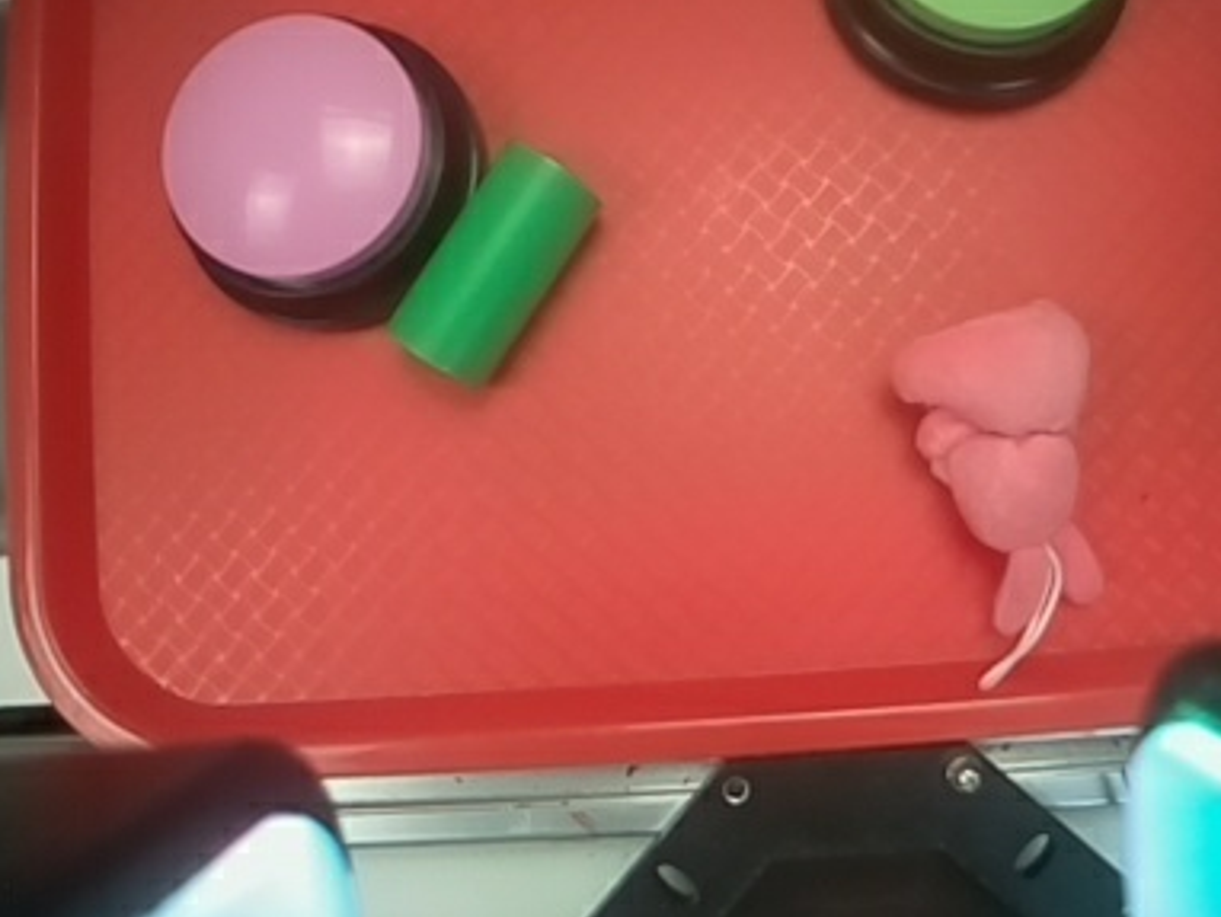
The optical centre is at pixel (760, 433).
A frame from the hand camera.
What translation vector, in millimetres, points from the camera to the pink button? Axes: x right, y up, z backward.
(-115, 71, -262)
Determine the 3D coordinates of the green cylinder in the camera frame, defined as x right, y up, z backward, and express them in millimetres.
(-67, 44, -269)
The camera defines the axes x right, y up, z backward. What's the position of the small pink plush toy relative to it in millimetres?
(62, -2, -266)
